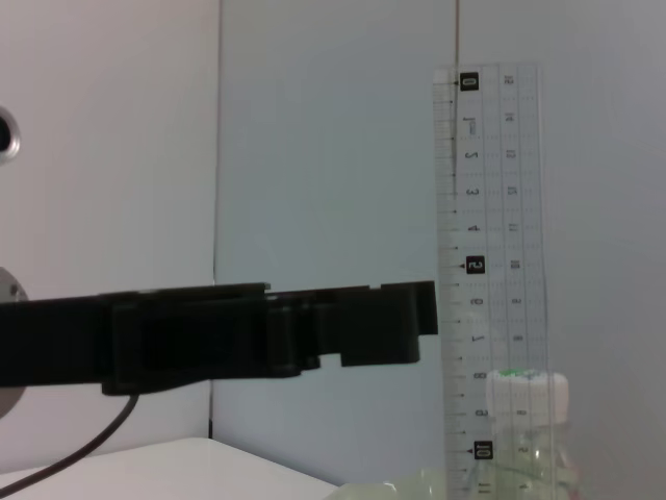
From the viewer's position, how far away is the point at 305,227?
686 millimetres

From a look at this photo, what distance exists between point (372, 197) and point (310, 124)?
0.417 ft

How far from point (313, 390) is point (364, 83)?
0.321m

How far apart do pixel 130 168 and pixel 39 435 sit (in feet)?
1.014

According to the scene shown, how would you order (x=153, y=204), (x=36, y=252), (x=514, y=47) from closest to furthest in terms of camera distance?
(x=514, y=47)
(x=36, y=252)
(x=153, y=204)

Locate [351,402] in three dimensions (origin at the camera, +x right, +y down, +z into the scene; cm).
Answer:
(1.1, 15.1, 63.0)

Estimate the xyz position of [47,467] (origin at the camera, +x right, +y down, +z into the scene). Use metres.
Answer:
(-0.317, 0.234, 0.690)

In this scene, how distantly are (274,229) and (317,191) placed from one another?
8.6 centimetres

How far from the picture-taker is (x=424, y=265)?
563 millimetres

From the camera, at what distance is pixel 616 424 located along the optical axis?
0.437 metres

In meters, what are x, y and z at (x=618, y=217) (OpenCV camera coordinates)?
(0.192, -0.024, 0.439)

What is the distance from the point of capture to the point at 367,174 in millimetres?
617

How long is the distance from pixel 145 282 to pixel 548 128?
495 mm

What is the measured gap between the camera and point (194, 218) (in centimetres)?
79.8

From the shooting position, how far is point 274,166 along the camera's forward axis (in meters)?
0.729

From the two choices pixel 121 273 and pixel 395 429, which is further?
pixel 121 273

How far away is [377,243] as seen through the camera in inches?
23.85

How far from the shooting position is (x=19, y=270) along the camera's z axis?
2.147 ft

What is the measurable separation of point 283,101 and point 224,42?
15.9 centimetres

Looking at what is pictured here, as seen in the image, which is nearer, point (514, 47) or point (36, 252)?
point (514, 47)

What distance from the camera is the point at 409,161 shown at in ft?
1.900

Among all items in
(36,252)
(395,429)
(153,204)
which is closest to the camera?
(395,429)
